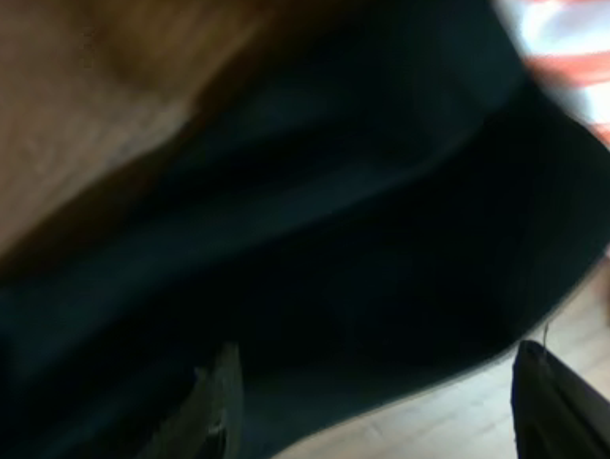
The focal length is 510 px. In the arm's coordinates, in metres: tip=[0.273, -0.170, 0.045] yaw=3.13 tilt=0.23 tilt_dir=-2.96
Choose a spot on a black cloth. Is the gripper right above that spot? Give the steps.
Black cloth: at (362, 233)
Spot straight below the gripper: (332, 240)
Offset right in the image ≈ 0.008 m
Offset up in the image ≈ 0.002 m
Image right, in the arm's axes = (cos(yaw), sin(yaw)) = (cos(3.13), sin(3.13)) = (-1.000, 0.012)
Image up, in the arm's axes = (-sin(yaw), cos(yaw)) = (-0.012, -1.000)
Move = offset right × image right + offset up × image up = 0.008 × (-1.000, 0.012) + 0.002 × (-0.012, -1.000) = (-0.008, -0.002) m
New position = tip + move = (0.273, -0.170) + (-0.008, -0.002) = (0.265, -0.172) m
Distance to move = √((-0.008)² + (-0.002)²) = 0.008 m
Lined up (within 0.02 m)? 0.008 < 0.02, so yes
